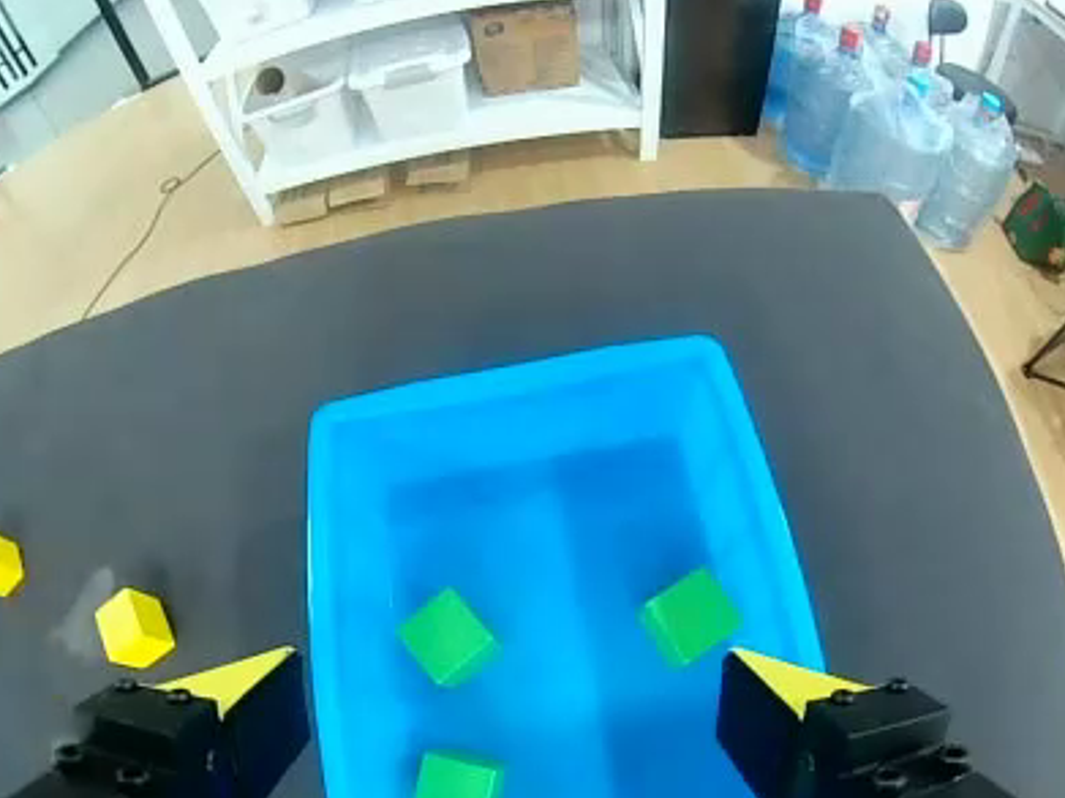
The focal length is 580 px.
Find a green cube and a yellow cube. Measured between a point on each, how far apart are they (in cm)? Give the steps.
Green cube: pixel (693, 614), depth ≈ 21.0 cm
Yellow cube: pixel (129, 625), depth ≈ 23.4 cm
Gap in the image plane ≈ 27.0 cm
Depth gap = 23.4 - 21.0 = 2.4 cm
Straight-line distance = sqrt(gap in the image plane^2 + depth gap^2) = sqrt(27.0^2 + 2.4^2) = 27.1 cm
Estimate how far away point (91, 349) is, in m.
0.361
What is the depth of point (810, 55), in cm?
105.2
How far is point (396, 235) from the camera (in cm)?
36.1
